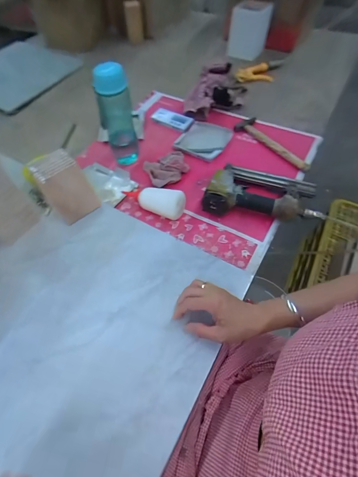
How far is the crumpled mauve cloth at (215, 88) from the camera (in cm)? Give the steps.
Endpoints: (184, 102), (243, 101)
Real size ≈ 19.0 cm
Size in pixels = √((243 - 184)² + (102 - 101)²) = 59 px
Focal length ≈ 260 px
Depth = focal length · real size / size in pixels = 260 · 19.0 / 59 = 83.7 cm
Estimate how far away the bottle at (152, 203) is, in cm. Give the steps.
Endpoints: (123, 193), (185, 200)
Real size ≈ 14.6 cm
Size in pixels = √((185 - 123)² + (200 - 193)²) = 62 px
Depth = focal length · real size / size in pixels = 260 · 14.6 / 62 = 61.2 cm
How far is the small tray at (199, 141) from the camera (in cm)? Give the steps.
Endpoints: (180, 134), (223, 150)
Real size ≈ 12.7 cm
Size in pixels = √((223 - 180)² + (150 - 134)²) = 46 px
Depth = focal length · real size / size in pixels = 260 · 12.7 / 46 = 71.8 cm
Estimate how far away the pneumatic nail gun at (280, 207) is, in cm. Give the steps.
Endpoints: (201, 207), (326, 215)
Real size ≈ 28.5 cm
Size in pixels = √((326 - 201)² + (215 - 207)²) = 125 px
Depth = focal length · real size / size in pixels = 260 · 28.5 / 125 = 59.3 cm
